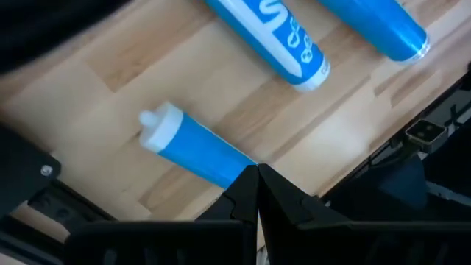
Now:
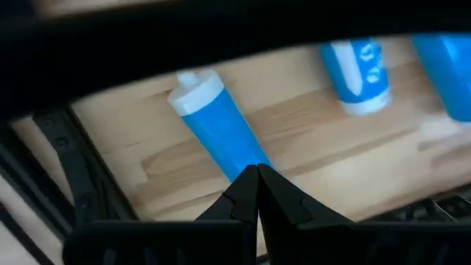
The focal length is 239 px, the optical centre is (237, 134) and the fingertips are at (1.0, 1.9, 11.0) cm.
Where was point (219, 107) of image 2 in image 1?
[187, 132]
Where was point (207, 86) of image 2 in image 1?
[169, 119]
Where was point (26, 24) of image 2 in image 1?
out of view
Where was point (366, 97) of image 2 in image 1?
[309, 75]
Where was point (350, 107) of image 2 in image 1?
[300, 87]
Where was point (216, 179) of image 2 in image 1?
[210, 190]
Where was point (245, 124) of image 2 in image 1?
[214, 136]
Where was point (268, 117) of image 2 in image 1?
[233, 120]
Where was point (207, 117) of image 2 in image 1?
[180, 144]
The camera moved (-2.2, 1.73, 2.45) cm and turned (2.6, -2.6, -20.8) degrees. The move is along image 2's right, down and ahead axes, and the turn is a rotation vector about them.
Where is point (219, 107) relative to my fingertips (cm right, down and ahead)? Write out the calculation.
In image 1: (187, 132)
Lens distortion: small
With the camera's turn undone = (187, 132) rotated by (-2.6, 2.6, 20.8) degrees = (200, 127)
Shift in y = 127 − 107 = 20 px
Pixels from centre = 127 − 134 = -7 px
Depth = (focal length × move down − pixels from centre × move ahead) / shift = (239 × 1.73 − (-7) × 2.45) / 20 = (413.47 − (-17.15)) / 20 = 430.62 / 20 = 21.5 cm
Right of the camera = (x − centre x) × depth / focal length = (219 − 237) × 21.5 / 239 = -1.6 cm
Down from the camera = (y − centre y) × depth / focal length = (107 − 134) × 21.5 / 239 = -2.4 cm
Offset = (right, down, depth) − fingertips = (-1.6, -2.4, 21.5) − (1.0, 1.9, 11.0) = (-2.6, -4.3, 10.5) cm
Between the fingers? no
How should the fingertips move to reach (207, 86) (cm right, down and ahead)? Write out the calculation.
In image 1: (169, 119)
Lens distortion: small
With the camera's turn undone = (169, 119) rotated by (-2.6, 2.6, 20.8) degrees = (188, 109)
Shift in y = 109 − 86 = 23 px
Pixels from centre = 109 − 134 = -25 px
Depth = (focal length × move down − pixels from centre × move ahead) / shift = (239 × 1.73 − (-25) × 2.45) / 23 = (413.47 − (-61.25)) / 23 = 474.72 / 23 = 20.6 cm
Right of the camera = (x − centre x) × depth / focal length = (207 − 237) × 20.6 / 239 = -2.6 cm
Down from the camera = (y − centre y) × depth / focal length = (86 − 134) × 20.6 / 239 = -4.1 cm
Offset = (right, down, depth) − fingertips = (-2.6, -4.1, 20.6) − (1.0, 1.9, 11.0) = (-3.6, -6.0, 9.6) cm
Between the fingers? no
